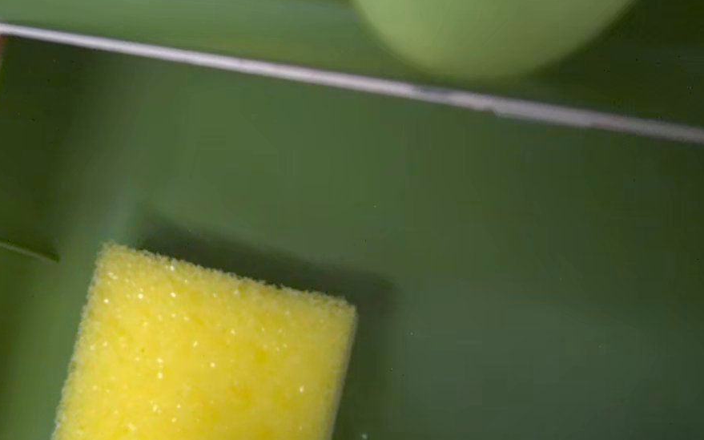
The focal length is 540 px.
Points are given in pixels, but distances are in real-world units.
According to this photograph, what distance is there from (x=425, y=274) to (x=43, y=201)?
104mm

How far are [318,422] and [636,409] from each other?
2.86 inches

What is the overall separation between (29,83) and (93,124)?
0.03 meters

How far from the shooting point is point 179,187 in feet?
0.51

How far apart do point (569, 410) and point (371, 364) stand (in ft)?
0.15

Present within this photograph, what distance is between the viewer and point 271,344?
0.13m

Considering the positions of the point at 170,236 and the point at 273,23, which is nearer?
the point at 273,23

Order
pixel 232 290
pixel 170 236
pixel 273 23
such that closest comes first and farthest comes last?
pixel 273 23 → pixel 232 290 → pixel 170 236

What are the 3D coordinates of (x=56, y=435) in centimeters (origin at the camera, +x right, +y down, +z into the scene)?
(-7.7, 5.2, 12.3)

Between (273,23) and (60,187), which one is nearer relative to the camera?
(273,23)

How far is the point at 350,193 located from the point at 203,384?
6.2cm

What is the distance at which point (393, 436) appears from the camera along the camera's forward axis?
13.7 cm

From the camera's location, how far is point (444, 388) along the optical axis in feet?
0.46

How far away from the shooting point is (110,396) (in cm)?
12.4

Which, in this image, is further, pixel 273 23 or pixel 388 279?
pixel 388 279

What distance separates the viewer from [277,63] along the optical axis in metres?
0.08

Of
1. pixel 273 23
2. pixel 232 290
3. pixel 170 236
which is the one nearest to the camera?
pixel 273 23

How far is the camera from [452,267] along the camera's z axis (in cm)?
14.6

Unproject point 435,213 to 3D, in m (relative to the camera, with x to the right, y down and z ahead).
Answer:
(0.020, 0.000, 0.150)

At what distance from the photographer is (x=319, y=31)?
0.244 feet

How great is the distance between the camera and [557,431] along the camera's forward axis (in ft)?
0.44

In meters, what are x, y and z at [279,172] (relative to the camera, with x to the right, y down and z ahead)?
(-0.021, -0.012, 0.154)
